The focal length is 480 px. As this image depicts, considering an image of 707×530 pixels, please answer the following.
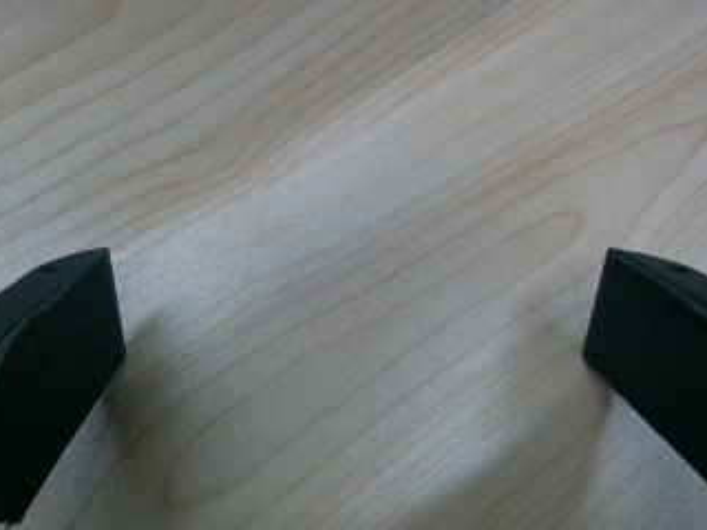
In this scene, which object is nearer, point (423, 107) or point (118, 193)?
point (118, 193)

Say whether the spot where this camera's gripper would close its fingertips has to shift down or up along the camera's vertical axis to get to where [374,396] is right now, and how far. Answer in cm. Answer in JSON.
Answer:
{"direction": "down", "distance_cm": 2.6}

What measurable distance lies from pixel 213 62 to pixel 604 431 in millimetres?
140

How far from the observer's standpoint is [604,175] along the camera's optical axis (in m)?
0.136

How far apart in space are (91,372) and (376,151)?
0.089m

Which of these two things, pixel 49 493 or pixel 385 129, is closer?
pixel 49 493

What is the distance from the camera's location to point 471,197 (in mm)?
128

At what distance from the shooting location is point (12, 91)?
0.428ft

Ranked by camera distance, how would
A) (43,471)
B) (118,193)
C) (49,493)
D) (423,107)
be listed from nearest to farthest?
1. (43,471)
2. (49,493)
3. (118,193)
4. (423,107)

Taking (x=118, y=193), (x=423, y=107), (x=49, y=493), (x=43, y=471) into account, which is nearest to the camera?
(x=43, y=471)

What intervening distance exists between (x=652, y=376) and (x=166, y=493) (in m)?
0.090

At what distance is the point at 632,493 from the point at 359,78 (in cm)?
12.3

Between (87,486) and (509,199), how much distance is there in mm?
118

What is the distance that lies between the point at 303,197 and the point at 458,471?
72 mm

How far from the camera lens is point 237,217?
0.119 meters

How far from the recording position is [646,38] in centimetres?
16.2

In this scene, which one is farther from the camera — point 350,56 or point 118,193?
point 350,56

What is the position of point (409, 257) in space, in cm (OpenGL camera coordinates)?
(1.3, 0.2, -11.9)

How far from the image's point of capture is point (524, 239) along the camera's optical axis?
0.408 ft

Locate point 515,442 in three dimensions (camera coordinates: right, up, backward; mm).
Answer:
(34, -37, -102)

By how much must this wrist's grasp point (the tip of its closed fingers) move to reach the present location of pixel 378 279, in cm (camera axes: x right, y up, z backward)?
(0.5, -0.1, -0.3)

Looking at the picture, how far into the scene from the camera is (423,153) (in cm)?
13.3

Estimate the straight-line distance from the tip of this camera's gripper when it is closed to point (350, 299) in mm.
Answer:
6

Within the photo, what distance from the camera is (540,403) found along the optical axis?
10.7 cm

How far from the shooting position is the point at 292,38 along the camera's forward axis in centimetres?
14.8

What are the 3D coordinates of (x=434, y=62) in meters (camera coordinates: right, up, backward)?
(0.024, 0.062, -0.149)

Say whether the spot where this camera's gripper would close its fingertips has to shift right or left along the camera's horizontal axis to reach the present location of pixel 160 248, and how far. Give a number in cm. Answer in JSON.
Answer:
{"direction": "left", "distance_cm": 4.8}
